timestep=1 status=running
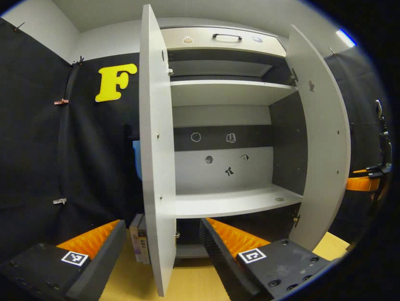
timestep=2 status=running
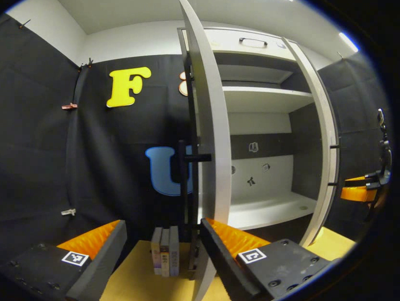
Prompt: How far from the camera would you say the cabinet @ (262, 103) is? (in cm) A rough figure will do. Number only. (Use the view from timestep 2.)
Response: 56

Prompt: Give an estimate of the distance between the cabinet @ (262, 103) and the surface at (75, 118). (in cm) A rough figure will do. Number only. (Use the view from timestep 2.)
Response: 99

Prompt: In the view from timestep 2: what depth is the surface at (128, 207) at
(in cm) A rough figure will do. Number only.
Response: 80

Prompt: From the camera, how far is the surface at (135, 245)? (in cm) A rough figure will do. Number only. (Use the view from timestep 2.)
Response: 79

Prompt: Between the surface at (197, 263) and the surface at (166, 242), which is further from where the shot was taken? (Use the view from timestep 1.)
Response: surface at (197, 263)

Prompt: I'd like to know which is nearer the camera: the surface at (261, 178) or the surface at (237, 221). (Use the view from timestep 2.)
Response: surface at (237, 221)

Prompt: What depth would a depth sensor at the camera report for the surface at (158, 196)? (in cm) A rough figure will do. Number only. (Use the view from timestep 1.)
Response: 19

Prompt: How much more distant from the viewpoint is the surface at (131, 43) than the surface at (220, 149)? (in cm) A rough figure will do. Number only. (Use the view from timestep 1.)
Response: 14

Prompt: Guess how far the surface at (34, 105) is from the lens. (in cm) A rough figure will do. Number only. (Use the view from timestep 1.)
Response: 41

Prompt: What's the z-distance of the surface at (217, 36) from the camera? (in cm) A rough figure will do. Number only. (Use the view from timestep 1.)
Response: 44

